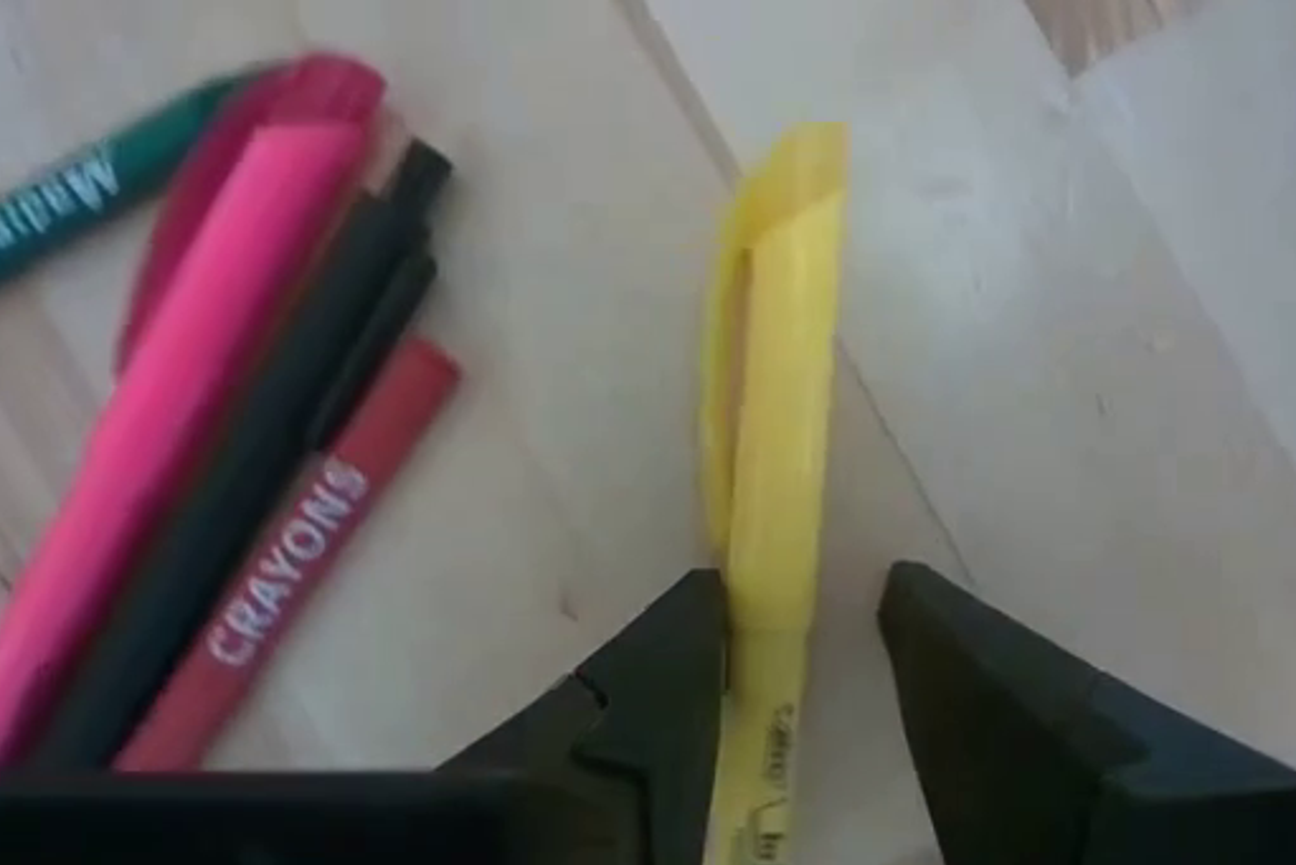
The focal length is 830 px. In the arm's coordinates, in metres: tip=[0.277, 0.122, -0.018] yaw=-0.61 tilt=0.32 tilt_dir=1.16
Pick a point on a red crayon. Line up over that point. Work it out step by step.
Red crayon: pixel (300, 572)
Where the gripper would land: (812, 601)
Gap right in the image ≈ -0.068 m
Gap up in the image ≈ 0.003 m
Image right, in the arm's axes = (cos(yaw), sin(yaw)) = (cos(-0.61), sin(-0.61)) = (0.820, -0.573)
Image up, in the arm's axes = (-sin(yaw), cos(yaw)) = (0.573, 0.820)
Move = gap right * image right + gap up * image up = -0.068 * (0.820, -0.573) + 0.003 * (0.573, 0.820) = (-0.054, 0.041) m
Goal = tip + move = (0.277, 0.122) + (-0.054, 0.041) = (0.223, 0.163) m
Distance to move = sqrt((-0.054)^2 + 0.041^2) = 0.068 m
Lined up before the move (within 0.02 m)? 0.068 >= 0.02, so no
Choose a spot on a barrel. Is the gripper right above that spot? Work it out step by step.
Barrel: pixel (757, 648)
Where the gripper would land: (812, 601)
Gap right in the image ≈ -0.007 m
Gap up in the image ≈ -0.005 m
Image right, in the arm's axes = (cos(yaw), sin(yaw)) = (cos(-0.61), sin(-0.61)) = (0.820, -0.573)
Image up, in the arm's axes = (-sin(yaw), cos(yaw)) = (0.573, 0.820)
Move = gap right * image right + gap up * image up = -0.007 * (0.820, -0.573) + (-0.005) * (0.573, 0.820) = (-0.009, 0.000) m
Goal = tip + move = (0.277, 0.122) + (-0.009, 0.000) = (0.268, 0.122) m
Distance to move = sqrt((-0.009)^2 + 0.000^2) = 0.009 m
Lined up (within 0.02 m)? 0.009 < 0.02, so yes
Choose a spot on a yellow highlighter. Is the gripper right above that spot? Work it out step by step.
Yellow highlighter: pixel (769, 381)
Where the gripper would land: (812, 601)
Gap right in the image ≈ -0.005 m
Gap up in the image ≈ 0.028 m
Image right, in the arm's axes = (cos(yaw), sin(yaw)) = (cos(-0.61), sin(-0.61)) = (0.820, -0.573)
Image up, in the arm's axes = (-sin(yaw), cos(yaw)) = (0.573, 0.820)
Move = gap right * image right + gap up * image up = -0.005 * (0.820, -0.573) + 0.028 * (0.573, 0.820) = (0.012, 0.026) m
Goal = tip + move = (0.277, 0.122) + (0.012, 0.026) = (0.289, 0.148) m
Distance to move = sqrt(0.012^2 + 0.026^2) = 0.029 m
Lined up (within 0.02 m)? 0.029 >= 0.02, so no
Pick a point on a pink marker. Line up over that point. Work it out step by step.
Pink marker: pixel (161, 445)
Where the gripper would land: (812, 601)
Gap right in the image ≈ -0.086 m
Gap up in the image ≈ 0.020 m
Image right, in the arm's axes = (cos(yaw), sin(yaw)) = (cos(-0.61), sin(-0.61)) = (0.820, -0.573)
Image up, in the arm's axes = (-sin(yaw), cos(yaw)) = (0.573, 0.820)
Move = gap right * image right + gap up * image up = -0.086 * (0.820, -0.573) + 0.020 * (0.573, 0.820) = (-0.059, 0.066) m
Goal = tip + move = (0.277, 0.122) + (-0.059, 0.066) = (0.218, 0.188) m
Distance to move = sqrt((-0.059)^2 + 0.066^2) = 0.089 m
Lined up before the move (within 0.02 m)? 0.089 >= 0.02, so no
